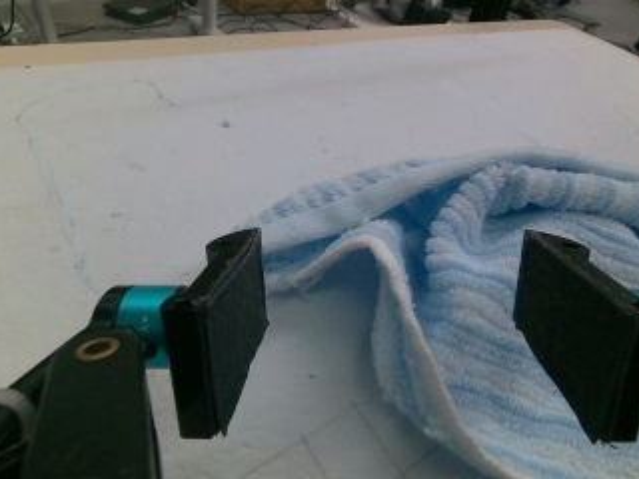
Out of the point at (276, 80) and the point at (398, 72), the one further from the camera is the point at (398, 72).
The camera's distance to the point at (334, 400) comes out to 139 millimetres.
As far as I can tell, the point at (440, 314) is 135 millimetres from the camera.
distance from the point at (398, 72) to the point at (334, 400) is roughly 283 millimetres
